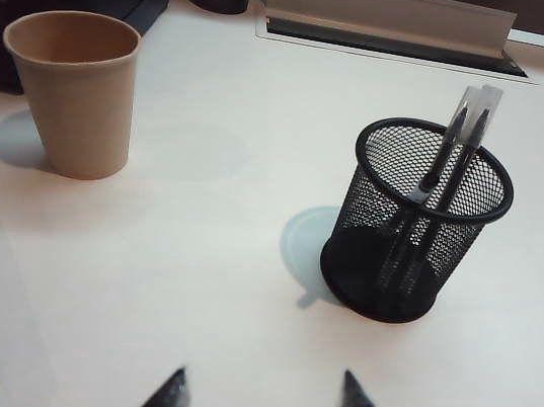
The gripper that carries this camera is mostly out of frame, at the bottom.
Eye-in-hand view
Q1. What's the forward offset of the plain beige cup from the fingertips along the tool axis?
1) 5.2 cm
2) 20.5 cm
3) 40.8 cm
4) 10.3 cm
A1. 2) 20.5 cm

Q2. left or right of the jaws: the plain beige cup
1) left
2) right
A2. 1) left

